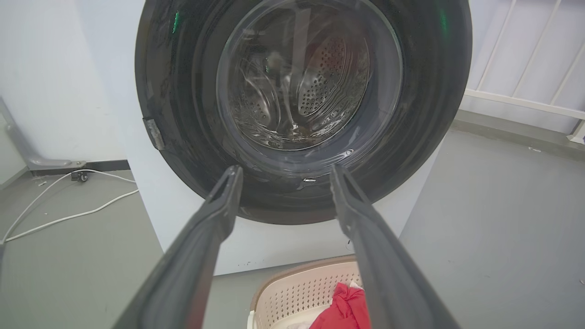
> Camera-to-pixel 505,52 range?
1346 mm
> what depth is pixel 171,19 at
261 mm
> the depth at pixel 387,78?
386 mm
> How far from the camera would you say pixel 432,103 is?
381 mm
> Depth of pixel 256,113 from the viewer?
409 mm
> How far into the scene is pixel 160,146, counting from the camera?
328 mm
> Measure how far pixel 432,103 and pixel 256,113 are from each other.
308 mm
